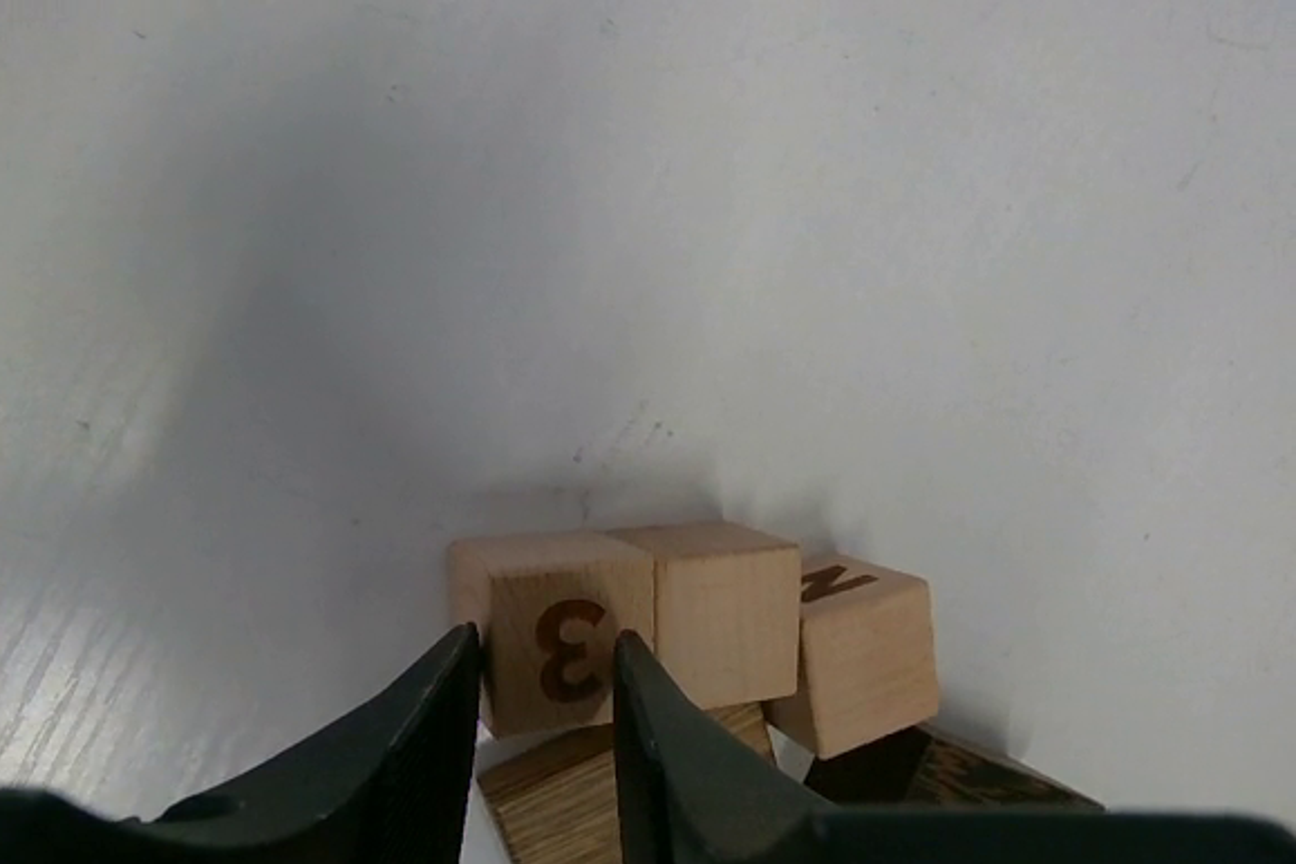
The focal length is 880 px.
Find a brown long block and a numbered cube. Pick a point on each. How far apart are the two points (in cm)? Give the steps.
Brown long block: at (551, 800), depth ~ 16.9 cm
Numbered cube: at (865, 616), depth ~ 16.6 cm
Offset in the image plane ~ 6.9 cm
Depth offset = 16.9 - 16.6 = 0.3 cm
Distance = sqrt(offset in the image plane**2 + depth offset**2) = sqrt(6.9**2 + 0.3**2) = 6.9 cm
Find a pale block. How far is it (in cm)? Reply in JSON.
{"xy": [726, 580], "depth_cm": 15.3}
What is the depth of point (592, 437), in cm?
17.3
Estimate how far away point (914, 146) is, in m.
0.186
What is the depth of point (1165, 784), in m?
0.251
